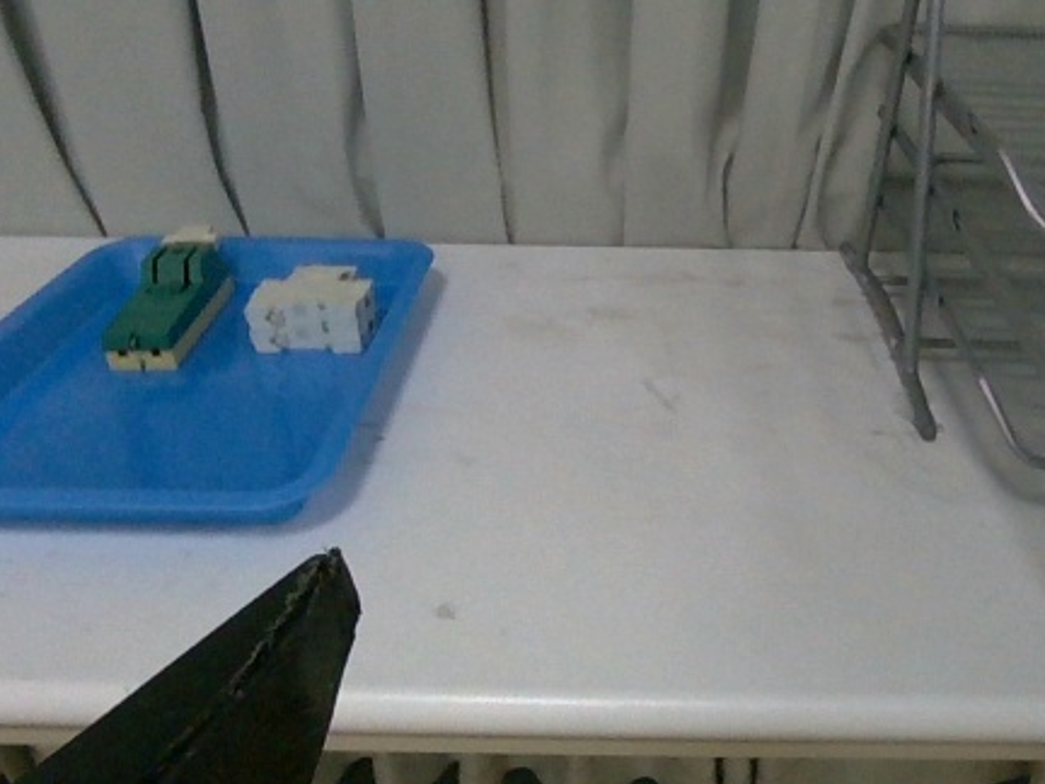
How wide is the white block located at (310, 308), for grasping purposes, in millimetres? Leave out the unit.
84
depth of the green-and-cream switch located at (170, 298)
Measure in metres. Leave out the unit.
0.662
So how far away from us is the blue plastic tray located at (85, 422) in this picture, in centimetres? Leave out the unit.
58.8
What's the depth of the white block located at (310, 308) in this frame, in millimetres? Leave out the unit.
645
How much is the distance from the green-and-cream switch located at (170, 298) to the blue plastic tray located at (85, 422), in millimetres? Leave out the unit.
110
